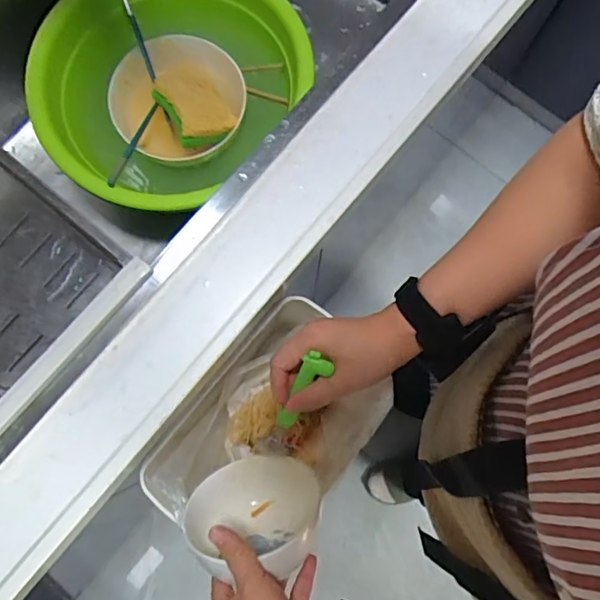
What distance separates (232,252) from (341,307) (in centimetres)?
82.7

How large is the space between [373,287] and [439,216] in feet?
0.853

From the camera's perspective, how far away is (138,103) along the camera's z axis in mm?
607

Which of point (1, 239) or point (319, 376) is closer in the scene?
point (319, 376)

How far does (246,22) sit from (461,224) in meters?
0.898

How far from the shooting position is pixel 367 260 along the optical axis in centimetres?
128.0

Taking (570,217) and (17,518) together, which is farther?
(17,518)

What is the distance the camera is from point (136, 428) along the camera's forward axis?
0.422m

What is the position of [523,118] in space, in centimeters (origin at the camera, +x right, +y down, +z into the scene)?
(61.9, -50.4, 139.6)

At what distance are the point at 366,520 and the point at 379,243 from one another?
0.667 m

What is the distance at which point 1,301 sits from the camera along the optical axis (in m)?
0.500

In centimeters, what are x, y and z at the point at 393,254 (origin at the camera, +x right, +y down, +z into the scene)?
(24.0, -11.8, 129.9)

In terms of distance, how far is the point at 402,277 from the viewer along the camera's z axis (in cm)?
131.1

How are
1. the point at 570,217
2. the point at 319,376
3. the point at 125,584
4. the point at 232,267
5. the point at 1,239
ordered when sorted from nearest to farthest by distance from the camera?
the point at 570,217, the point at 319,376, the point at 232,267, the point at 1,239, the point at 125,584

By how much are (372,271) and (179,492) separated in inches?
35.05

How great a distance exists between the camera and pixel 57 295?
1.645 feet

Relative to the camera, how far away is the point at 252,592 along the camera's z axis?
36.3cm

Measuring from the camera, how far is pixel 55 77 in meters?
0.565

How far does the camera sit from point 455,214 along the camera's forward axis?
4.407 ft

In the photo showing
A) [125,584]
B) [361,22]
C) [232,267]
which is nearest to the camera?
[232,267]

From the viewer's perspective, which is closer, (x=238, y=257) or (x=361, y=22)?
(x=238, y=257)

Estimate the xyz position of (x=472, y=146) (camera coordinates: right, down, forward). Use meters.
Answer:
(0.462, -0.410, 1.348)

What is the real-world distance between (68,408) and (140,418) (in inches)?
2.39
